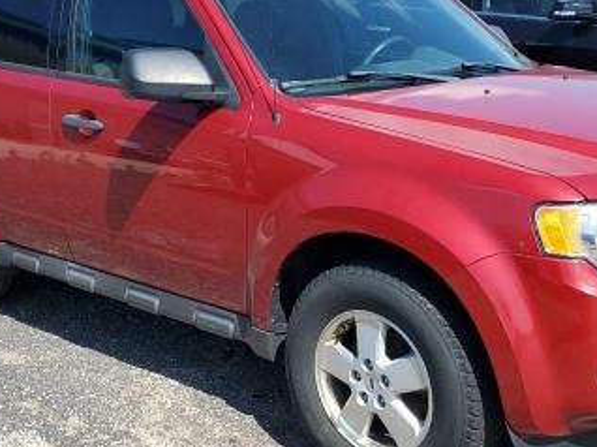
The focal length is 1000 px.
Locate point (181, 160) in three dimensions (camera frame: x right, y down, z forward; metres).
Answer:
(-0.44, -0.24, 3.83)

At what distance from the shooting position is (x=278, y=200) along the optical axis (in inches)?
138

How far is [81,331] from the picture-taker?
204 inches

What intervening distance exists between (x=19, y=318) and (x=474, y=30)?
2.78m

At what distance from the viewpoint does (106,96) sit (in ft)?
13.6

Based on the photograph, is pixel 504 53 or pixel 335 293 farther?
pixel 504 53

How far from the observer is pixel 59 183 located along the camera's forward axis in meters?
4.42

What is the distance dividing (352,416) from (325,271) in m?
0.51

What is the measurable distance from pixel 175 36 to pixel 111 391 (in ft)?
5.11

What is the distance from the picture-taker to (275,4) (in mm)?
3984

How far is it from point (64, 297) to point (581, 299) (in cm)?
358

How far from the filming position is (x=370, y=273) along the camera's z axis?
10.7ft

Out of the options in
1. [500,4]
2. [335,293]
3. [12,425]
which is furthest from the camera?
[500,4]

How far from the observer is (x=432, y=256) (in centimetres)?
303

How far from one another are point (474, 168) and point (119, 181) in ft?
5.45

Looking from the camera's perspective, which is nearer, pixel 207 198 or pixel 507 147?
pixel 507 147

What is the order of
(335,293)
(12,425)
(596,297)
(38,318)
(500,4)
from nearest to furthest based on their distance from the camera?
1. (596,297)
2. (335,293)
3. (12,425)
4. (38,318)
5. (500,4)

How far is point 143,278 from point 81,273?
0.43m

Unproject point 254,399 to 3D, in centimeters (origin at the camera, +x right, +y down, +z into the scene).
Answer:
(-19, 75, 429)

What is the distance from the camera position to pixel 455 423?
3.10 m

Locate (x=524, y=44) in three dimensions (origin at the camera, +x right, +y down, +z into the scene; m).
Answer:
(1.72, -1.37, 7.58)

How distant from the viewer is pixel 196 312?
13.0ft

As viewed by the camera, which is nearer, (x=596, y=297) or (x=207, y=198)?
(x=596, y=297)
